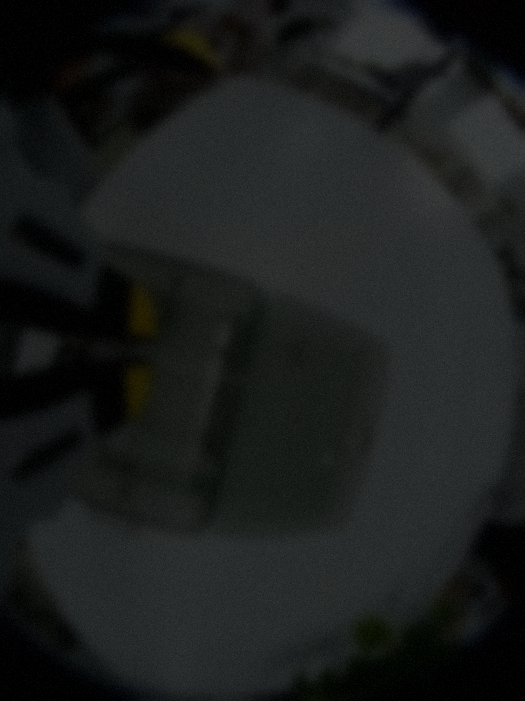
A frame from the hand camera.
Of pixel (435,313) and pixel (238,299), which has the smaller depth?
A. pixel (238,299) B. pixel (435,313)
A
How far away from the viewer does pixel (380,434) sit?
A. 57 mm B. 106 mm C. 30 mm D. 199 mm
D
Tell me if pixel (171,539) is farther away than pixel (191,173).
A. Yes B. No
B
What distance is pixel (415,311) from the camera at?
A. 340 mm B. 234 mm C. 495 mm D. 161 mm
B
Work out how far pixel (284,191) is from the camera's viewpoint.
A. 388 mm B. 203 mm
B
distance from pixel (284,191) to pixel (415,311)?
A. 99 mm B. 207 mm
B
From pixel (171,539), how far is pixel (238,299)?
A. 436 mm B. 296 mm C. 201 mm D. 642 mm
C
